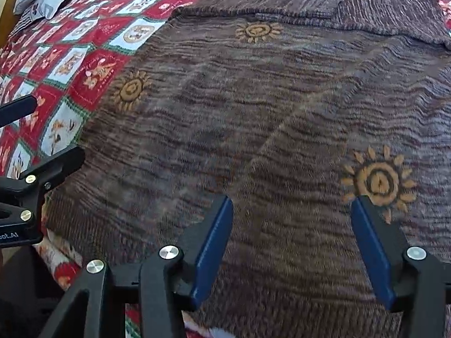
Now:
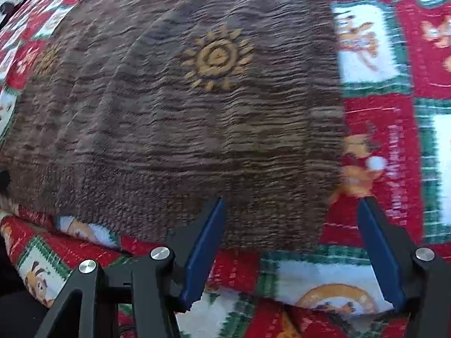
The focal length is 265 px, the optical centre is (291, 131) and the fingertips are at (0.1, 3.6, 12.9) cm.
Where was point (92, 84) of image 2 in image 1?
[209, 159]
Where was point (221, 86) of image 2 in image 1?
[383, 219]
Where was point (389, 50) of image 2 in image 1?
out of view
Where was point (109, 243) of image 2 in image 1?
out of view
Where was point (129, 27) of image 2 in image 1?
[258, 99]
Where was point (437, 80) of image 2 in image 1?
out of view
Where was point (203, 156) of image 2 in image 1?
[365, 291]
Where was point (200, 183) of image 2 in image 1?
[358, 314]
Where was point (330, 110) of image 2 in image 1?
out of view
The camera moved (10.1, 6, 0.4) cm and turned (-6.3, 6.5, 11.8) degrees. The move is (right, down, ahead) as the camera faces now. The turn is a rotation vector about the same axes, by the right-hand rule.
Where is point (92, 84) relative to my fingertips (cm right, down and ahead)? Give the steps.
Same point in image 1: (209, 159)
Lens distortion: too large to triangulate
Estimated depth ~ 18.7 cm
Right of the camera ~ -18.0 cm
Down from the camera ~ -4.2 cm
From the fingertips = (right, down, depth) - fingertips = (-18.0, -4.2, 18.7) - (0.1, 3.6, 12.9) = (-18.1, -7.8, 5.8) cm
Would the fingertips close on that exact spot? no
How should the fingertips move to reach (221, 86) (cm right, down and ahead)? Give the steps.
Same point in image 1: (383, 219)
Lens distortion: too large to triangulate
Estimated depth ~ 17.2 cm
Right of the camera ~ -4.8 cm
Down from the camera ~ -3.0 cm
From the fingertips = (right, down, depth) - fingertips = (-4.8, -3.0, 17.2) - (0.1, 3.6, 12.9) = (-4.9, -6.6, 4.3) cm
Would the fingertips close on that exact spot? no
